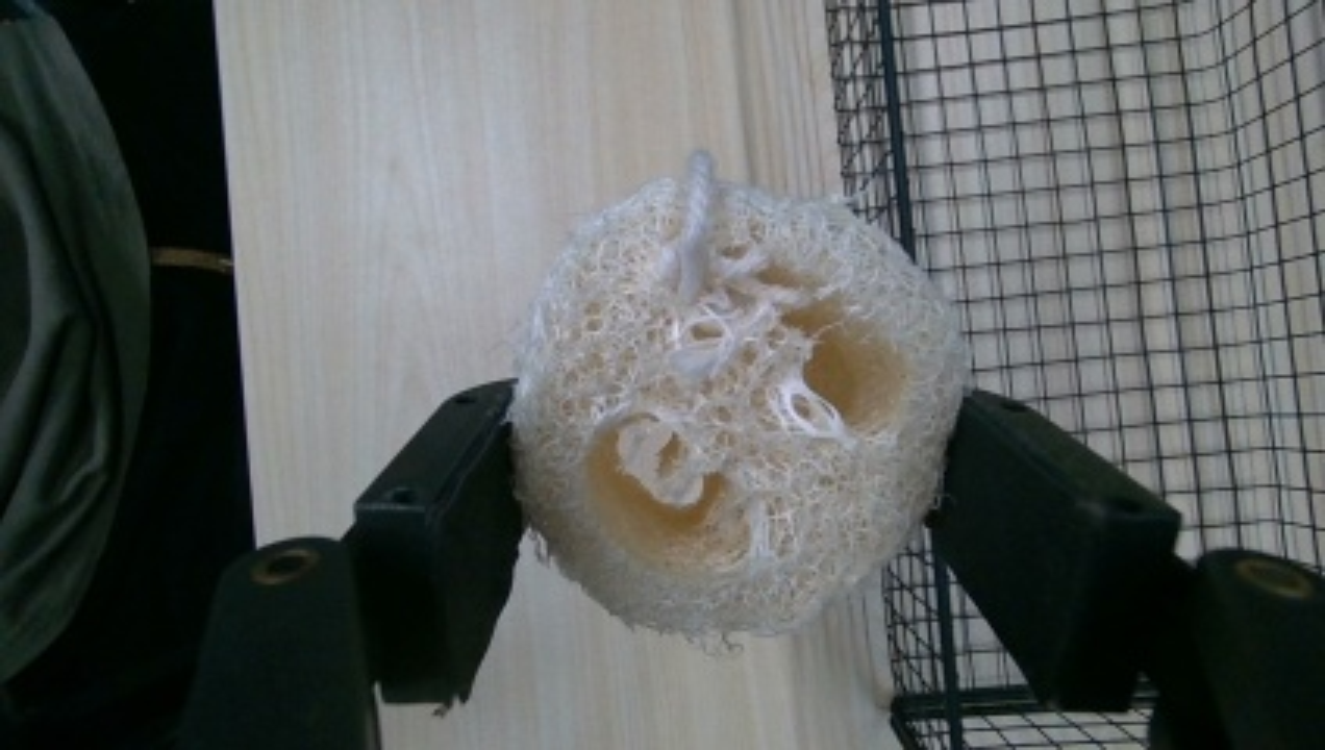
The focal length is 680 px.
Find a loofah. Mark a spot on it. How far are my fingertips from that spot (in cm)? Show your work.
Where the fingertips would meet: at (715, 414), depth ≈ 11.2 cm
Loofah: at (742, 351), depth ≈ 7.5 cm
Ahead = object depth − fingertip depth = 7.5 − 11.2 = -3.7 cm
Right of the fingertips ≈ 0.0 cm
Down from the fingertips ≈ -0.9 cm
Total distance = √(ahead² + right² + down²) = √((-3.7)² + 0.0² + (-0.9)²) = 3.8 cm
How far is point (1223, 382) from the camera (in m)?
0.25
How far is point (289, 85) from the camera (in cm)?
27.5
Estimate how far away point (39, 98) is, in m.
0.35
